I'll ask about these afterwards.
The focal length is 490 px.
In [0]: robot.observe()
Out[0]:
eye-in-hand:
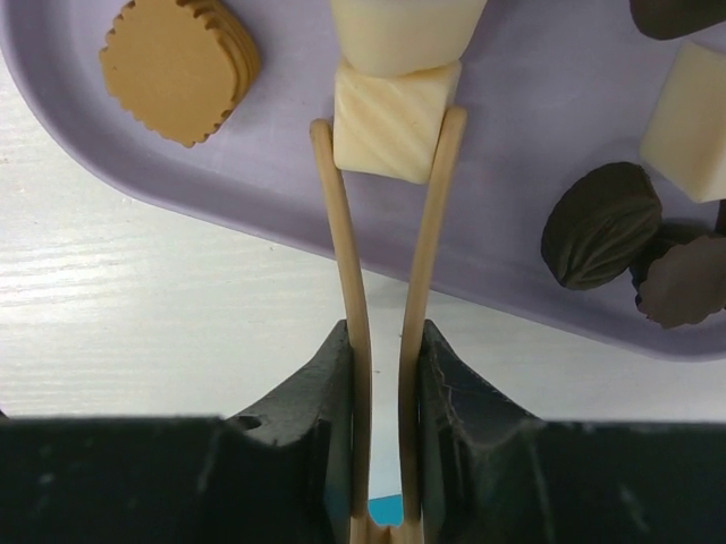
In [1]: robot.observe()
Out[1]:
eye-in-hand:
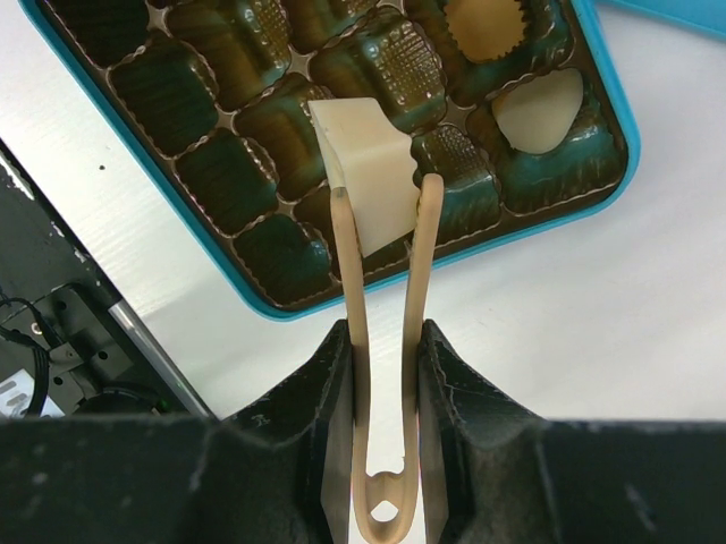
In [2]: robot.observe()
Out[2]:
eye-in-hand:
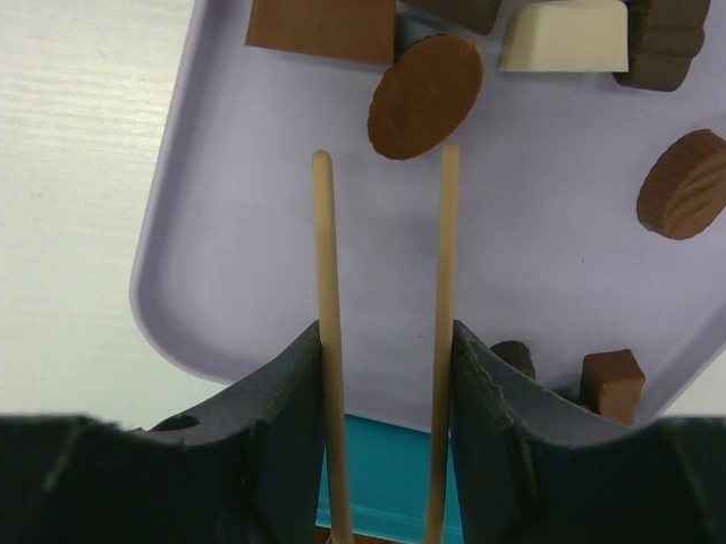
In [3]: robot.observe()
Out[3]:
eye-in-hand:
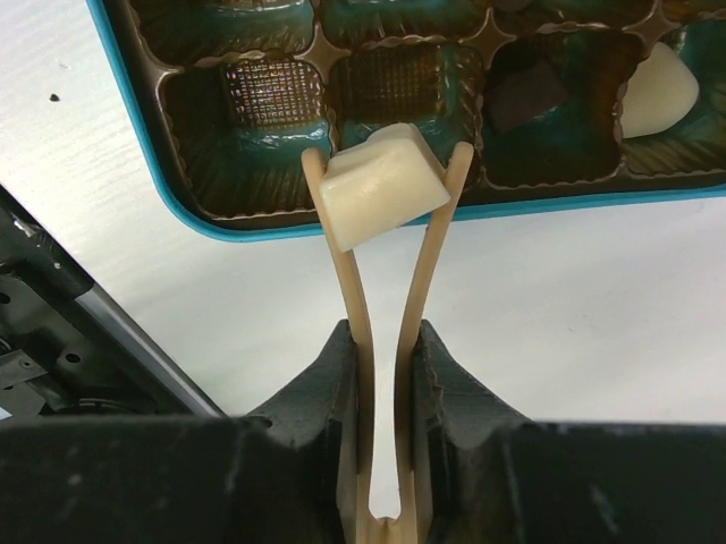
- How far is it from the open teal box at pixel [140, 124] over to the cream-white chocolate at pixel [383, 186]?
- 0.065 m
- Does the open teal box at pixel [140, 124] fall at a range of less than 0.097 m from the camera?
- no
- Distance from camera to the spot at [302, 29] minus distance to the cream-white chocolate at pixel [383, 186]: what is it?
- 0.038 m
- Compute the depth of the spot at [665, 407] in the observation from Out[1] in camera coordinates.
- 0.310 m
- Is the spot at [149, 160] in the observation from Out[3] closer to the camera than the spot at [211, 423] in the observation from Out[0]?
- no
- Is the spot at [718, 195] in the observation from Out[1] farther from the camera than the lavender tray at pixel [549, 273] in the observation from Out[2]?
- yes
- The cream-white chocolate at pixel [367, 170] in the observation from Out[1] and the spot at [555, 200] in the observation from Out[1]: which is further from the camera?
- the spot at [555, 200] in the observation from Out[1]
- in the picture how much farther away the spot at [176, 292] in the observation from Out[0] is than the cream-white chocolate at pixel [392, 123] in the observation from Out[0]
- 0.063 m
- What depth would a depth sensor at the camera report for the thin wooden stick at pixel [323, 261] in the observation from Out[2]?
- 0.127 m
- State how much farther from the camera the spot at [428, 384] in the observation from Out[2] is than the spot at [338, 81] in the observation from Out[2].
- 0.066 m
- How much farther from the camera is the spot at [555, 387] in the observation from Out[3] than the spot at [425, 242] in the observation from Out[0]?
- 0.162 m
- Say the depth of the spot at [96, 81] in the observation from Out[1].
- 0.212 m
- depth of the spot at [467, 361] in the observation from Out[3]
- 0.259 m
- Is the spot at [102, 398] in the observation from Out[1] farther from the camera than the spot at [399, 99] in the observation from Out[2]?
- yes
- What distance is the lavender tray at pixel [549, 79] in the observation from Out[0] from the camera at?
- 0.114 m
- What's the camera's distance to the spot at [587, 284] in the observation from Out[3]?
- 0.231 m
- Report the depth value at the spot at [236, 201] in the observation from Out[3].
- 0.152 m
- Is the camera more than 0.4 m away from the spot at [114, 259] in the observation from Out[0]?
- no
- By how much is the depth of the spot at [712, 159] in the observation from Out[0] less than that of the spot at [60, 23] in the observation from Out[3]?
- 0.066 m
